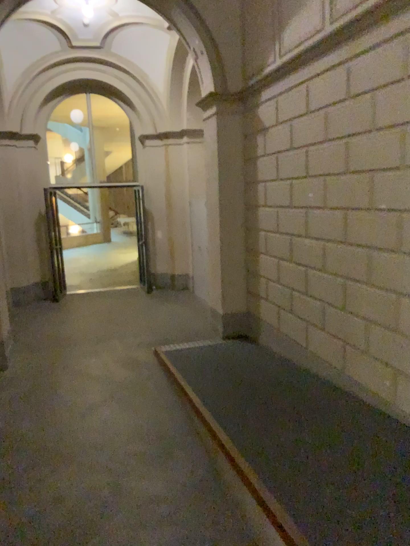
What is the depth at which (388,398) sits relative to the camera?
3330mm

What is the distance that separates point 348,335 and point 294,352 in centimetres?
109

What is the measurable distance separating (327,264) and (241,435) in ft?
5.55

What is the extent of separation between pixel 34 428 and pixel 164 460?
4.12 ft

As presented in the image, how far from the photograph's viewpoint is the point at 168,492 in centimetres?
298

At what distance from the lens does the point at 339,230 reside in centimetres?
378

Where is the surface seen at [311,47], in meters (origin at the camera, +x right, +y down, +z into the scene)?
(0.91, -1.92, 3.92)

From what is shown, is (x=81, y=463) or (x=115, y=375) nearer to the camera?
(x=81, y=463)

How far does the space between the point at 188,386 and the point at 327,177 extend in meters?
2.17

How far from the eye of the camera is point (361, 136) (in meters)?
3.38

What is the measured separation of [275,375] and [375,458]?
172 cm

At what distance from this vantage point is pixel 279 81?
4.56 meters

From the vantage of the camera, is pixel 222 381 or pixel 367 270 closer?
pixel 367 270

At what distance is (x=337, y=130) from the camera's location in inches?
145

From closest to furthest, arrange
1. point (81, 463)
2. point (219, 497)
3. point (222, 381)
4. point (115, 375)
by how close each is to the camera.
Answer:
point (219, 497) → point (81, 463) → point (222, 381) → point (115, 375)

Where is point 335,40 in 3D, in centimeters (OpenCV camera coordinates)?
(102, -182, 360)

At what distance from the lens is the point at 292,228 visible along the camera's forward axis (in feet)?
15.3

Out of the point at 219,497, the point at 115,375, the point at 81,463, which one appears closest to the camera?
the point at 219,497

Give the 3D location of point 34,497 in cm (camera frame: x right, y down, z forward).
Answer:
(-112, 147, 299)

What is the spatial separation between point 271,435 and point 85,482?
1.31 m

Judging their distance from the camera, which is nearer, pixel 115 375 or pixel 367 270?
pixel 367 270

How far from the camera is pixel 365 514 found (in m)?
2.21

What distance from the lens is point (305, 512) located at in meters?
2.25
